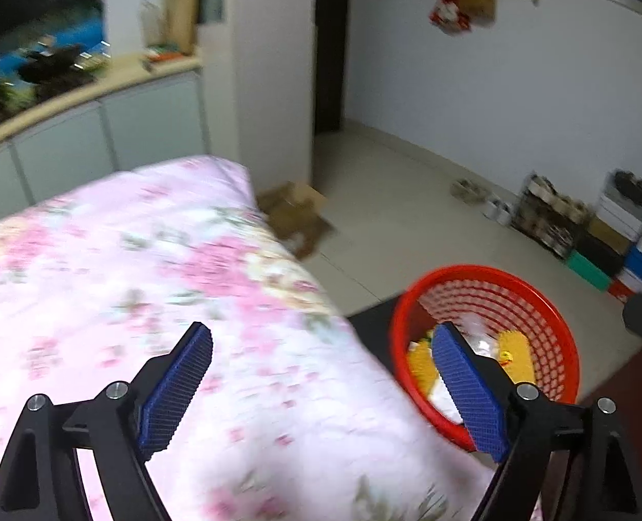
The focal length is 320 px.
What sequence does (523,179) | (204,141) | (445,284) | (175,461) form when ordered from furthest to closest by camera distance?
(523,179) > (204,141) > (445,284) > (175,461)

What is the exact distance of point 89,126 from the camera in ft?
2.593

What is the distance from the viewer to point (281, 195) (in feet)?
3.987

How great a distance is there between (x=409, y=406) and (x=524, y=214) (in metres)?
1.685

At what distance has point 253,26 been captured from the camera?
750 millimetres

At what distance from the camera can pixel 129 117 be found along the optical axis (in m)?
0.884

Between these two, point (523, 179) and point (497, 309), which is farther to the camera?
point (523, 179)

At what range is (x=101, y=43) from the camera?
0.958m

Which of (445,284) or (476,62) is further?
(476,62)

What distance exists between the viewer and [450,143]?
1853 millimetres

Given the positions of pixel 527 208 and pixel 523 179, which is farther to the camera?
pixel 523 179

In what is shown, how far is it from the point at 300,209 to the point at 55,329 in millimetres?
981

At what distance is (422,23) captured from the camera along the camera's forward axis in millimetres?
1499

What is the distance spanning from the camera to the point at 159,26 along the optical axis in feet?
3.417

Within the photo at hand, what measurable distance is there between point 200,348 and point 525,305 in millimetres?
351

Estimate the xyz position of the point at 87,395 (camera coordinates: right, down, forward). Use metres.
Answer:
(-0.183, 0.110, 0.182)

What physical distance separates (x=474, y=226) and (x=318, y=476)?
5.324 ft

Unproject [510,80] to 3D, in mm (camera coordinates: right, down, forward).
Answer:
(1067, -988, 1321)

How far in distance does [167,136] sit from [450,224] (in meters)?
1.377

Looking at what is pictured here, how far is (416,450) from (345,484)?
0.167ft

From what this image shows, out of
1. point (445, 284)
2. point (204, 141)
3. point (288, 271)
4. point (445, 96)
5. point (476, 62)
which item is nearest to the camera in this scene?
point (288, 271)

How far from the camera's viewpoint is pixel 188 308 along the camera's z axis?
0.252 m

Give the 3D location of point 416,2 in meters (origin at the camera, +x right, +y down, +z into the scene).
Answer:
(0.609, -1.602, 1.426)
